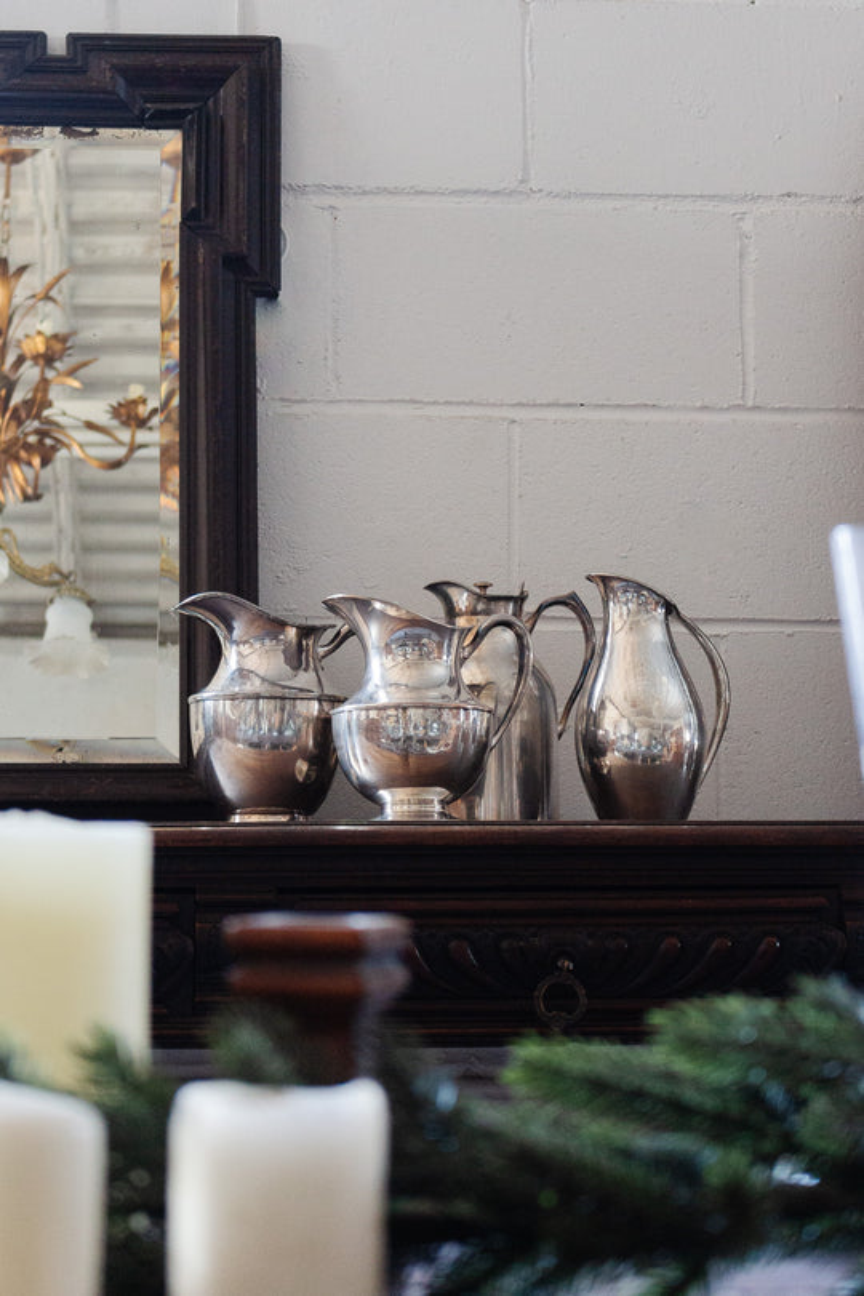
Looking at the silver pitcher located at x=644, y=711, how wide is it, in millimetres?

154 mm or so.

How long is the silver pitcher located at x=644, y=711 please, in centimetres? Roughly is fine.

Probably 24 cm.

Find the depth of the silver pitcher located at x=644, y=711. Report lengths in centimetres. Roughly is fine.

Around 228 cm.

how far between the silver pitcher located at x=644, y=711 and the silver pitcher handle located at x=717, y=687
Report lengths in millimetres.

Best guess: 120 mm.

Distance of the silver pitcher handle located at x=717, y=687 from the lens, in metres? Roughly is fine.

2.36 m or so.

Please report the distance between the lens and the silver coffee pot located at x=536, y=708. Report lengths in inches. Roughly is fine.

About 93 in.

